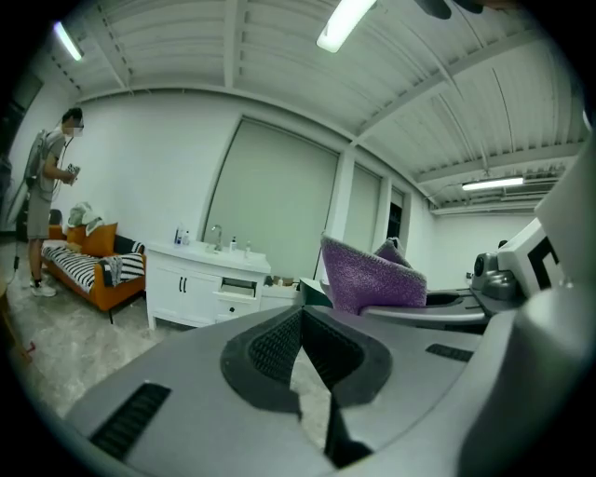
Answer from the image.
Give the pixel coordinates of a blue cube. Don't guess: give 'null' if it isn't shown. null
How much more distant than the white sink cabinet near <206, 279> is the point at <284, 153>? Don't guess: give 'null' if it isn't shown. ~82 cm
